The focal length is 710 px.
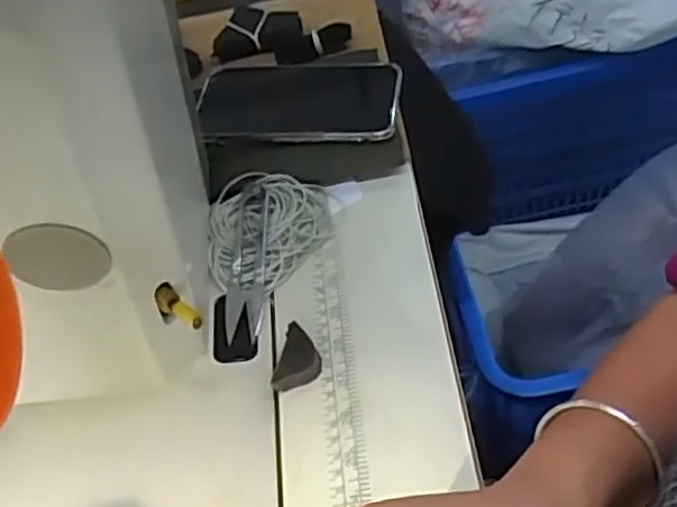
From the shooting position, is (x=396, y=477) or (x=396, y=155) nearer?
(x=396, y=477)

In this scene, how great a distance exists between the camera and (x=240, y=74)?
60.1cm

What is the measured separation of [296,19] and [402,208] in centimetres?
22.8

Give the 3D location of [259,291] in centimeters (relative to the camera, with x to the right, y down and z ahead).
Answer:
(-5.3, 2.6, 48.6)

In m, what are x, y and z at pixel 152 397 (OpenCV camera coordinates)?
(-0.114, 0.088, 0.442)

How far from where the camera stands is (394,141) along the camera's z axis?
0.535m

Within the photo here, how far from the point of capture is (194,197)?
1.751 ft

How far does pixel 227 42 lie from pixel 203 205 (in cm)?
17.9

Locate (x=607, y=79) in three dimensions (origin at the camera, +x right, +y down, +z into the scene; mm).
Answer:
(328, -212, 853)

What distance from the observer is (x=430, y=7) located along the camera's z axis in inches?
34.73

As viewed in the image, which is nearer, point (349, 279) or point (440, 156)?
point (349, 279)

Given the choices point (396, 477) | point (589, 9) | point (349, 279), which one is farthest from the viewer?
point (589, 9)

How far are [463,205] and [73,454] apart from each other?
652mm

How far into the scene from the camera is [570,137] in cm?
92.4

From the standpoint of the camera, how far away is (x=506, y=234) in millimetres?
1034

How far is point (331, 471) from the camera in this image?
1.328 ft

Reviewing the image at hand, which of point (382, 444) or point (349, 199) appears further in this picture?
point (349, 199)

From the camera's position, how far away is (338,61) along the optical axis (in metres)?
0.586

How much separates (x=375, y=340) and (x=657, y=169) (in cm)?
49.4

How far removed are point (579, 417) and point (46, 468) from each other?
0.299 m

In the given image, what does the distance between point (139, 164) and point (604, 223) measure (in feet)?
2.038

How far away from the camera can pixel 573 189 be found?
39.94 inches

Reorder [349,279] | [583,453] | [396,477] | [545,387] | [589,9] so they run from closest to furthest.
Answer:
[583,453]
[396,477]
[349,279]
[545,387]
[589,9]
